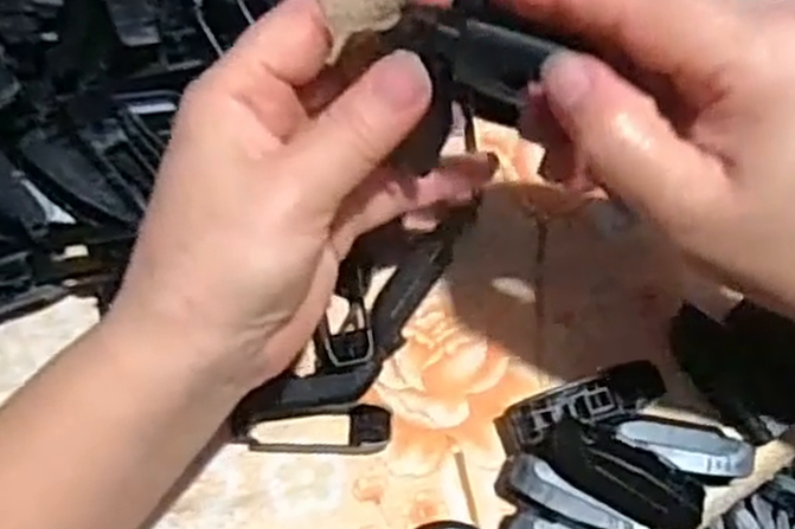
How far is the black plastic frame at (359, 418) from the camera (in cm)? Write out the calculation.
Endpoints: (231, 429), (391, 429)
Physical size ≈ 5.8 cm
Apparent size = 391 − 231 = 160 px
Focal length ≈ 930 px
Depth = focal length × physical size / apparent size = 930 × 5.8 / 160 = 33.7 cm
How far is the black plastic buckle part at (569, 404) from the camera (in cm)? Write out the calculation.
Endpoints: (497, 435), (661, 375)
Physical size ≈ 6.3 cm
Apparent size = √((661 − 497)² + (435 − 375)²) = 175 px
Depth = focal length × physical size / apparent size = 930 × 6.3 / 175 = 33.5 cm
